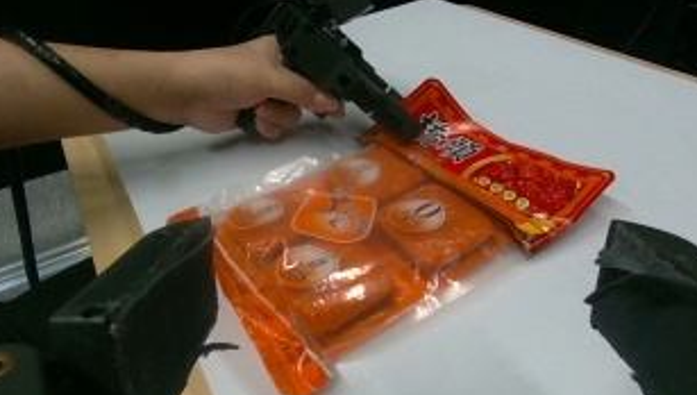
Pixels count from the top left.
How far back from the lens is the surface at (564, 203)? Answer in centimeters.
Close to 31.9cm.
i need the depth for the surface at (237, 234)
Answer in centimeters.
32.0cm or so.
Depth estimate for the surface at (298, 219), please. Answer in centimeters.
Somewhere near 32.2cm.
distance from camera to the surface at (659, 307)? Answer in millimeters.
Roughly 77mm from the viewpoint.
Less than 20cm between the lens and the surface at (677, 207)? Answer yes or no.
no
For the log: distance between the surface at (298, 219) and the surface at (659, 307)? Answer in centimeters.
Around 25.9cm, point to point.
